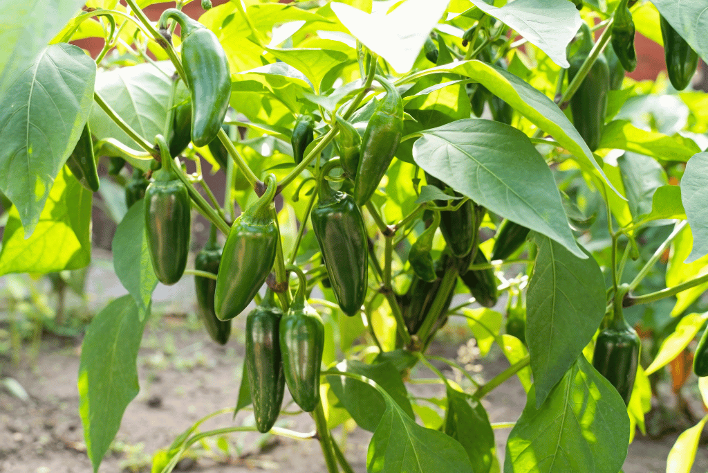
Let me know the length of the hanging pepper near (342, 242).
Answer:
0.074 m.
